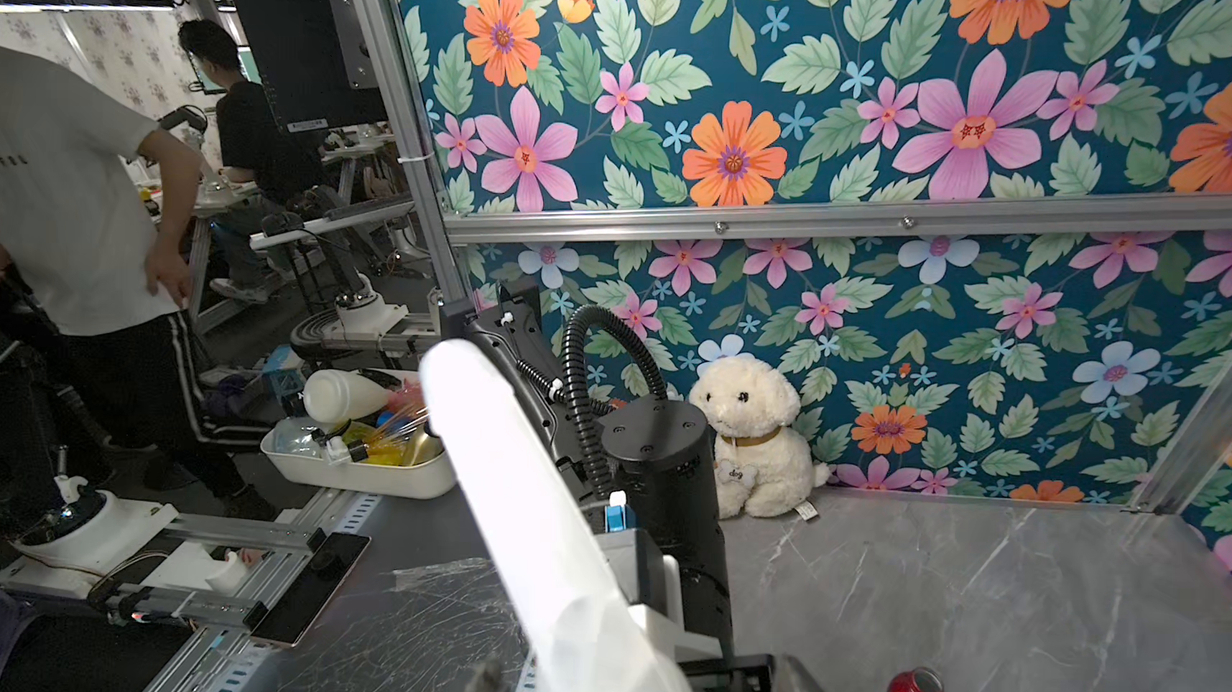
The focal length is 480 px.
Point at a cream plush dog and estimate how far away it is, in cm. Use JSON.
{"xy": [743, 393], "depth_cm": 66.0}
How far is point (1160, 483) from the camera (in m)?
0.68
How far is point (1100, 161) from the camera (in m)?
0.51
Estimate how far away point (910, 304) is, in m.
0.63
